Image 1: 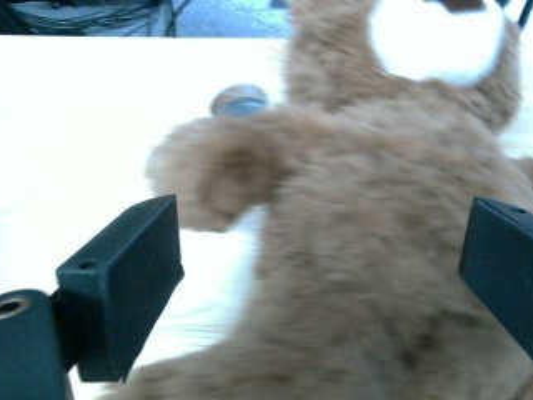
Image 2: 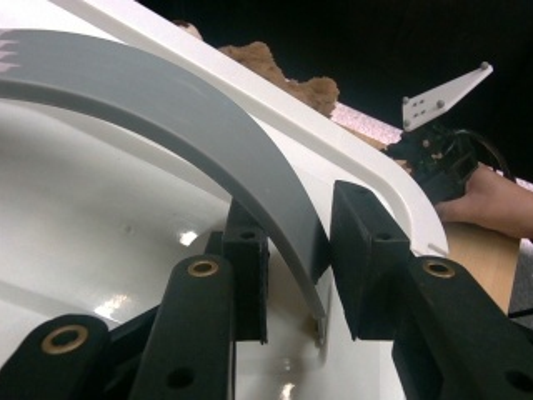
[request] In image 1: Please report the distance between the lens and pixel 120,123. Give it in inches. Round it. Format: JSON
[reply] {"value_in": 13}
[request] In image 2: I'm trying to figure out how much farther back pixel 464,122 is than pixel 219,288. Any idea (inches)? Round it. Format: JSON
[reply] {"value_in": 41}
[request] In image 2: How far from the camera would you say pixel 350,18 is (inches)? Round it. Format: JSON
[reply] {"value_in": 42}
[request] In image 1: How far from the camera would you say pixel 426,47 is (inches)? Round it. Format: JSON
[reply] {"value_in": 7}
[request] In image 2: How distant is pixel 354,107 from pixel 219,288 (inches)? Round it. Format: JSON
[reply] {"value_in": 51}
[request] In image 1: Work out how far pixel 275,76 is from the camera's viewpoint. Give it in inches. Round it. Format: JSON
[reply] {"value_in": 13}
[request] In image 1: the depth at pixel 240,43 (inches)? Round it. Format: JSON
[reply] {"value_in": 14}
